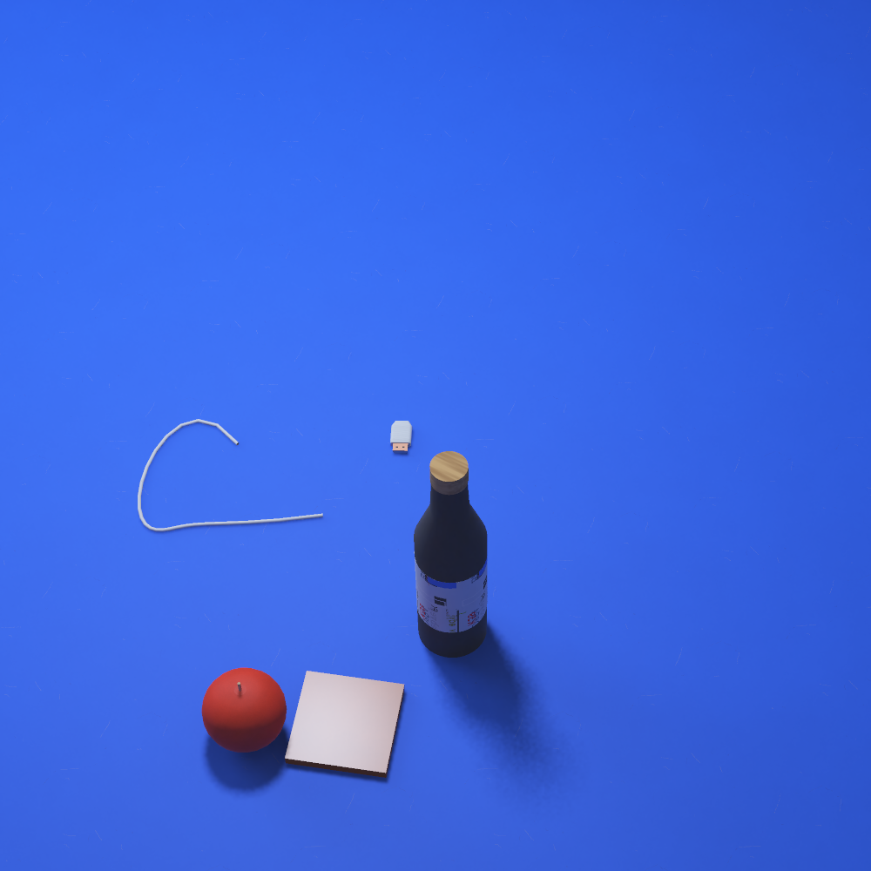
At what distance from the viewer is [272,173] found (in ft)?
6.38

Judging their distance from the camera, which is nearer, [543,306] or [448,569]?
[448,569]

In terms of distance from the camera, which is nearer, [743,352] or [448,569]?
[448,569]

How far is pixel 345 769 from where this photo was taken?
4.895 feet

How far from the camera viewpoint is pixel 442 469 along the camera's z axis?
55.09 inches

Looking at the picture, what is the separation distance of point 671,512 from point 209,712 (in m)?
0.47

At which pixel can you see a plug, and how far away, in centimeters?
[401, 436], 170.7 centimeters

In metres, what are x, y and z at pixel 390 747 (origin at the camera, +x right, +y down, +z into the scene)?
(-0.037, 0.258, 1.499)

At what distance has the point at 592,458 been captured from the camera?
1695 mm

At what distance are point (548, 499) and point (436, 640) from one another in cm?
19.6

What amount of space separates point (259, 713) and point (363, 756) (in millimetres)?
97

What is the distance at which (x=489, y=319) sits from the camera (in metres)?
1.81

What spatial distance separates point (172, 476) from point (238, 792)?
33.8cm

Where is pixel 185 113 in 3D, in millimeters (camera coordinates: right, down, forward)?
(-277, -357, 2009)

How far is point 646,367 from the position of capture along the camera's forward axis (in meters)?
1.76

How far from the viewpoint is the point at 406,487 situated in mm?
1679

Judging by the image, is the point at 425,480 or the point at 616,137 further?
the point at 616,137

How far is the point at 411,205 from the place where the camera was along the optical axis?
1.91m
